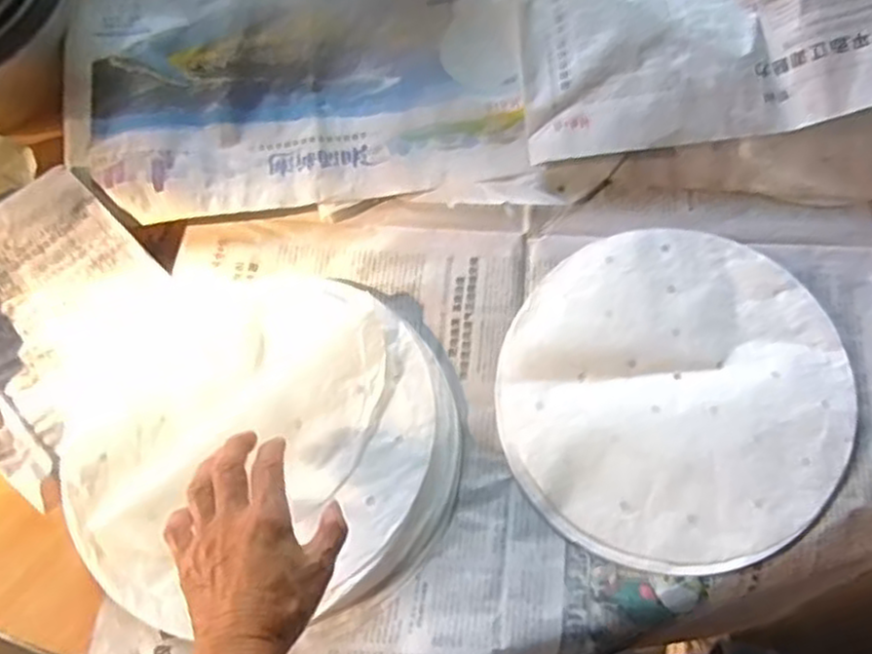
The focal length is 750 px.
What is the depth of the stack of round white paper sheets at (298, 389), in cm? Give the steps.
Edges: (57, 451), (459, 451)
Physical size: about 28.7 cm
Apparent size = 459 - 57 = 402 px
Distance = focal length * physical size / apparent size = 750 * 28.7 / 402 = 53.5 cm
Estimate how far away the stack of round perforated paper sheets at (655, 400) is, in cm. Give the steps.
Edges: (494, 400), (858, 400)
Physical size: about 26.1 cm
Apparent size = 858 - 494 = 364 px
Distance = focal length * physical size / apparent size = 750 * 26.1 / 364 = 53.8 cm
